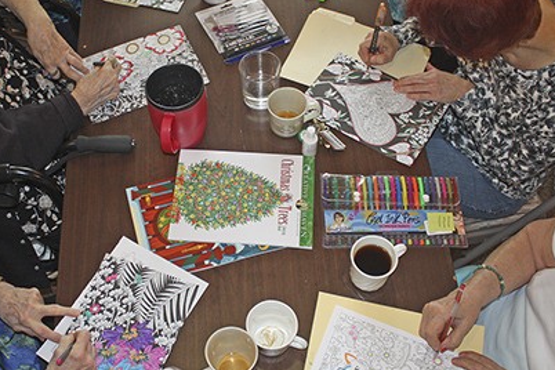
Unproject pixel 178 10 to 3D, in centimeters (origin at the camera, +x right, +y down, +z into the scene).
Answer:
(-32, -57, 202)

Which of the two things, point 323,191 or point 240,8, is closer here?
point 323,191

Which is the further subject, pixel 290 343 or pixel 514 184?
pixel 514 184

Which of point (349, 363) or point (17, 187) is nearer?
point (349, 363)

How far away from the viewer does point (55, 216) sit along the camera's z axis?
197cm

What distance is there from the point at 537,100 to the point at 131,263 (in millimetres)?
1192

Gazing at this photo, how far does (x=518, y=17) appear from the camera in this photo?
1.66 meters

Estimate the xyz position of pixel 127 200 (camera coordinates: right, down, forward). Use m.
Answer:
(-0.39, 0.04, 1.62)

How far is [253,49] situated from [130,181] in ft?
1.90

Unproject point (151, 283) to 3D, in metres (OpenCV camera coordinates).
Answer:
(-0.30, 0.24, 1.49)

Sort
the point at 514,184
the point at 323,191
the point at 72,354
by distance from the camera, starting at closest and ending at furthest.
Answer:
the point at 72,354 → the point at 323,191 → the point at 514,184

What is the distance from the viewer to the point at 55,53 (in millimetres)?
2023

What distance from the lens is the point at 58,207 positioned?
1865 millimetres

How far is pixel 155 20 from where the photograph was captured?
200 centimetres

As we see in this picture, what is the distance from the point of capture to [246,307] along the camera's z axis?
4.80ft

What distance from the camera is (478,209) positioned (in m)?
2.05

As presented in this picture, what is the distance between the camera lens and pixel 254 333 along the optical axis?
1418 mm

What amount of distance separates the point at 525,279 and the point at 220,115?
92 centimetres

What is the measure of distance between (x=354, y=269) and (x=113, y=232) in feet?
1.99

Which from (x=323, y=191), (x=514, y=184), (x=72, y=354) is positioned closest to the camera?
(x=72, y=354)

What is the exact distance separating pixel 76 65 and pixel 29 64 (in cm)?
31

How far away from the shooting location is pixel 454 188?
1663mm

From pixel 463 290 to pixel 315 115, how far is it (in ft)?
1.96
